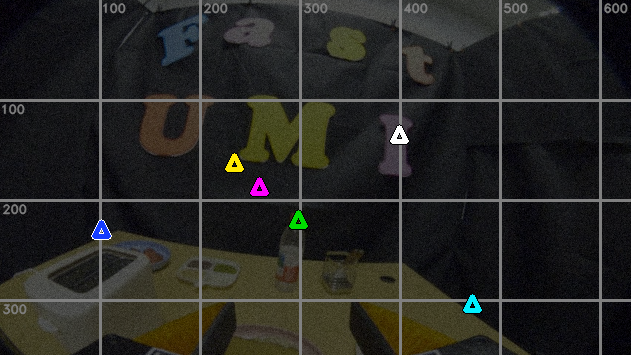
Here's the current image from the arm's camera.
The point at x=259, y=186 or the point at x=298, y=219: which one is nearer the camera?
Weighing the point at x=259, y=186 against the point at x=298, y=219 for camera distance, the nearer is the point at x=298, y=219.
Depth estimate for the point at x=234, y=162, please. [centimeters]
In camera coordinates, the point at x=234, y=162 has a depth of 88.3 cm.
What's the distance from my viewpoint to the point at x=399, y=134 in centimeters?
The point at x=399, y=134 appears at a camera distance of 100.1 cm.
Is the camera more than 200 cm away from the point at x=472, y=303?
no
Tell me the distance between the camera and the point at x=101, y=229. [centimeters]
The camera's distance to the point at x=101, y=229 comes out to 69.0 cm.
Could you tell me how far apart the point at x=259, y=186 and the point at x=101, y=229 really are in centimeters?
A string stretched from the point at x=259, y=186 to the point at x=101, y=229 would measure 77.8 cm.
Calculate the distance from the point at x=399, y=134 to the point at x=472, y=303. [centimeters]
In the real scene, the point at x=399, y=134 and the point at x=472, y=303 are separated by 95.5 cm, point to point.
